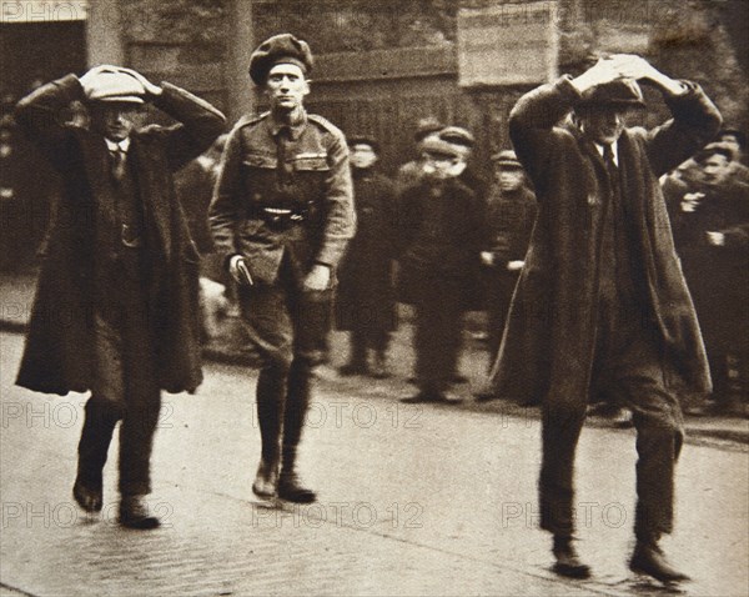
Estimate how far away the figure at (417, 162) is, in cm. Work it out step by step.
Edge pixels: (434, 117), (397, 187)
Actual size ≈ 40.4 cm
Size in the image = sqrt((434 - 397)^2 + (187 - 117)^2) = 79 px
Focal length ≈ 1350 px
Distance from the camera = focal length * actual size / size in the image = 1350 * 40.4 / 79 = 690.4 cm
